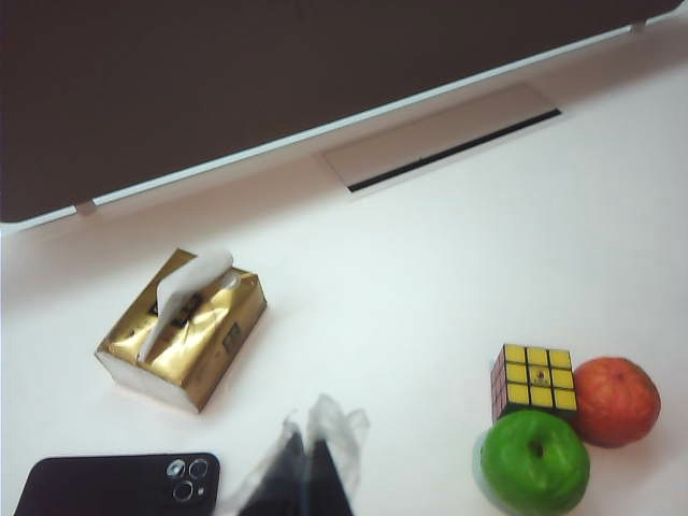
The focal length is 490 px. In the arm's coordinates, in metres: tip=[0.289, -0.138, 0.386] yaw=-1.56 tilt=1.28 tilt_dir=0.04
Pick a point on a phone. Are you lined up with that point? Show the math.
Phone: at (120, 484)
Where the gripper would land if lowered vertically: below the picture
Offset right in the picture ≈ -0.207 m
Offset up in the picture ≈ 0.110 m
Picture right, in the arm's axes = (cos(yaw), sin(yaw)) = (cos(-1.56), sin(-1.56)) = (0.011, -1.000)
Picture up, in the arm's axes = (-sin(yaw), cos(yaw)) = (1.000, 0.011)
Move = offset right * picture right + offset up * picture up = -0.207 * (0.011, -1.000) + 0.110 * (1.000, 0.011) = (0.108, 0.208) m
Target = tip + move = (0.289, -0.138) + (0.108, 0.208) = (0.397, 0.070) m
Distance to move = sqrt(0.108^2 + 0.208^2) = 0.234 m
Lined up (within 0.02 m)? 0.234 >= 0.02, so no
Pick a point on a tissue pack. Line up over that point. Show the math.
Tissue pack: at (197, 346)
Where the gripper would land if lowered vertically: below the picture
Offset right in the picture ≈ -0.151 m
Offset up in the picture ≈ 0.211 m
Picture right, in the arm's axes = (cos(yaw), sin(yaw)) = (cos(-1.56), sin(-1.56)) = (0.011, -1.000)
Picture up, in the arm's axes = (-sin(yaw), cos(yaw)) = (1.000, 0.011)
Move = offset right * picture right + offset up * picture up = -0.151 * (0.011, -1.000) + 0.211 * (1.000, 0.011) = (0.209, 0.153) m
Target = tip + move = (0.289, -0.138) + (0.209, 0.153) = (0.498, 0.015) m
Distance to move = sqrt(0.209^2 + 0.153^2) = 0.259 m
Lined up to begin with (within 0.02 m)? 0.259 >= 0.02, so no
